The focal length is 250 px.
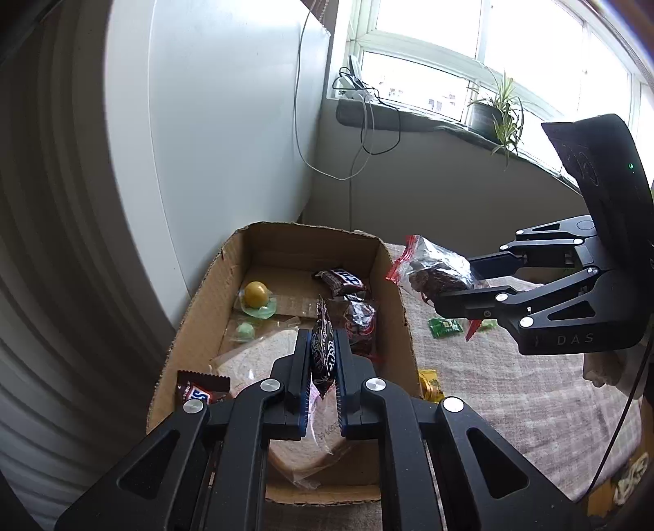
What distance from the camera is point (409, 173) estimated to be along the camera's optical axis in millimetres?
663

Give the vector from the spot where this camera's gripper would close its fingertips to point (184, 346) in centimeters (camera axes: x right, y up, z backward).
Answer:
(-10.3, -2.1, -3.1)

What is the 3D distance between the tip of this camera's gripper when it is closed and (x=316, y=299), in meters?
0.150

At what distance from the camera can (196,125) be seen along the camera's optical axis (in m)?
0.158

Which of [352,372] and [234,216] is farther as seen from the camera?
[234,216]

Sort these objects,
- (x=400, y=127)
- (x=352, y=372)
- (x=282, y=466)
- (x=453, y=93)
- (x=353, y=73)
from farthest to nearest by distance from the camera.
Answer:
1. (x=453, y=93)
2. (x=353, y=73)
3. (x=400, y=127)
4. (x=282, y=466)
5. (x=352, y=372)

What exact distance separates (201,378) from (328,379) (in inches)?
4.23

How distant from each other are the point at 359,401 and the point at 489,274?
0.148 m

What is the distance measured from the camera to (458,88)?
38.94 inches

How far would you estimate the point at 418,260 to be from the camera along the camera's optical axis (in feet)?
0.531

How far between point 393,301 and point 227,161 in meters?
0.217

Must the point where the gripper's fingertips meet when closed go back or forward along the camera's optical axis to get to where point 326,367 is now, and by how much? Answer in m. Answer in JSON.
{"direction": "back", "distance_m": 0.040}

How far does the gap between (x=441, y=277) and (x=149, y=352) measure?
309mm

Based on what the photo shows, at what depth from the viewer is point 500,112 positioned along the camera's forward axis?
0.440 metres

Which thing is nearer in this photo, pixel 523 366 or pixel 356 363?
pixel 356 363

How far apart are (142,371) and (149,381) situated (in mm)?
25

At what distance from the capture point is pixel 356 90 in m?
0.585

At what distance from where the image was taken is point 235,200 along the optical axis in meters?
0.274

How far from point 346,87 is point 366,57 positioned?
0.735m

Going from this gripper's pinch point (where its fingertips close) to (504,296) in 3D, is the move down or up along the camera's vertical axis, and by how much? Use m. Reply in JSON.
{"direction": "up", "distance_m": 0.021}

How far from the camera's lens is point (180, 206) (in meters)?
0.171

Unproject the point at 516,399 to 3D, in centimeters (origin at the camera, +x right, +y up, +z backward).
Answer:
(22.2, -14.7, -19.5)

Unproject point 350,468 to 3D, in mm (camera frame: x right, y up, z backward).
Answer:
(21, -151, -148)

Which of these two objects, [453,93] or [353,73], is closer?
[353,73]

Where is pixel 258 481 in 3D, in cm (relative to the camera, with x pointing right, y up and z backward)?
(-1.5, -4.9, -4.2)

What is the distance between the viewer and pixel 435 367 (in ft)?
0.761

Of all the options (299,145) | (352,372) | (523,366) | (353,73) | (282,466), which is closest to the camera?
(352,372)
